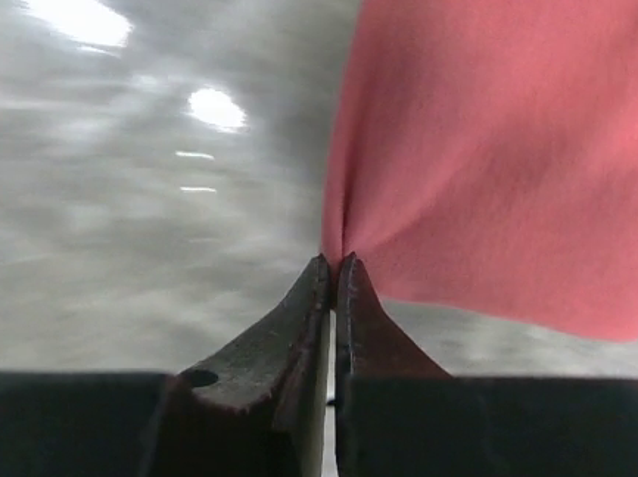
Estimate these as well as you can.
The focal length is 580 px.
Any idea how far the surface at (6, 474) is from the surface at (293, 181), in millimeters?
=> 142 millimetres.
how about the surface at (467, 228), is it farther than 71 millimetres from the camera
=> Yes.
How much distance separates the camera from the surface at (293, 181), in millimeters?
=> 171 millimetres.
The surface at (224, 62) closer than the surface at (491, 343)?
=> Yes.
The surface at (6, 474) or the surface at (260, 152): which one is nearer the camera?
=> The surface at (6, 474).
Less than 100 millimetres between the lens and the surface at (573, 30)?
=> No.
